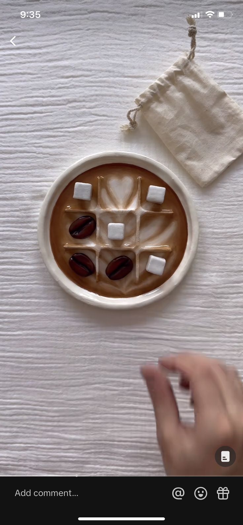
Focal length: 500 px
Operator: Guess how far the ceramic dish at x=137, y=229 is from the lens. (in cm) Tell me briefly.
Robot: The camera is separated from the ceramic dish at x=137, y=229 by 43.0 cm.
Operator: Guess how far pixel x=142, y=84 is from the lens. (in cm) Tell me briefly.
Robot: The camera is separated from pixel x=142, y=84 by 44.0 cm.
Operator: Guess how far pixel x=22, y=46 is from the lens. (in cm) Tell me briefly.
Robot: The camera is separated from pixel x=22, y=46 by 44.3 cm.
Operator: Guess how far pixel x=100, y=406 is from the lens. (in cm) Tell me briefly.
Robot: The camera is separated from pixel x=100, y=406 by 44.0 cm.
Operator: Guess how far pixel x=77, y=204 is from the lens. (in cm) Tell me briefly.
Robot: The camera is separated from pixel x=77, y=204 by 43.5 cm.
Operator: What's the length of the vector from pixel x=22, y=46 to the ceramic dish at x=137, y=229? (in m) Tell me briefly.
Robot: The straight-line distance between pixel x=22, y=46 and the ceramic dish at x=137, y=229 is 0.194 m.
